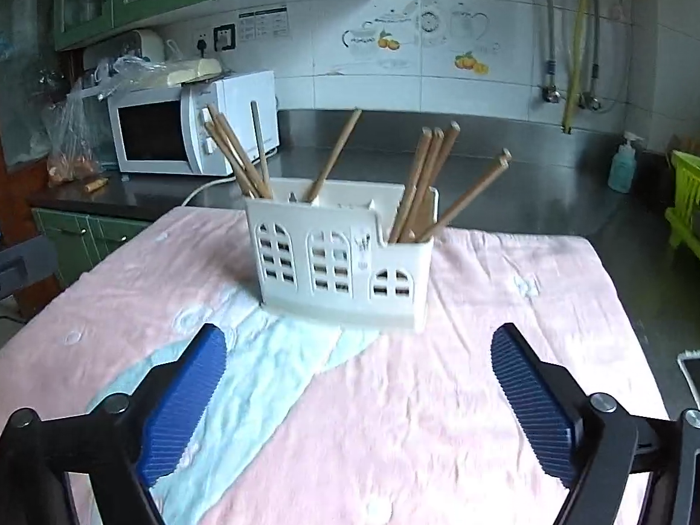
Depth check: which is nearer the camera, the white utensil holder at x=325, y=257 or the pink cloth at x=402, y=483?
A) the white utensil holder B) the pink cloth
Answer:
B
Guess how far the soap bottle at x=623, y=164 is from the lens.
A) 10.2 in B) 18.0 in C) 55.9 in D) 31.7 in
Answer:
D
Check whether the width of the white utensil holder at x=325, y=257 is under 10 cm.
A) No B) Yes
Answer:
A
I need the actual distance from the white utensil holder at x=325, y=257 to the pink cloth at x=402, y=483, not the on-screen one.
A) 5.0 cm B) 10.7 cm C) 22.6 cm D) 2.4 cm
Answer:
C
